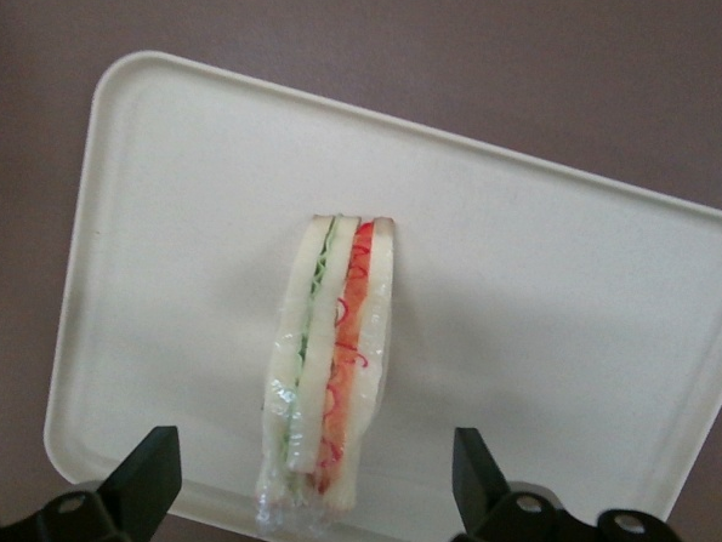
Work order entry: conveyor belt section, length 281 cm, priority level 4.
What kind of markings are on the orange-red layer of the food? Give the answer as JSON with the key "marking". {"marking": "thin, curly bright red lines"}
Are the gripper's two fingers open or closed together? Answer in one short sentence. The two fingers are open, with a wide gap between them.
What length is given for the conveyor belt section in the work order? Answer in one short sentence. The conveyor belt section is listed as 281 cm long.
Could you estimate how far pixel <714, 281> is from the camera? I'd say 25.9 cm.
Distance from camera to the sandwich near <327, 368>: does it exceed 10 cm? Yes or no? Yes
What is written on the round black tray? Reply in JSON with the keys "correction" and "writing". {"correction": "The tray is off-white and rectangular with rounded corners, not round and black.", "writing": null}
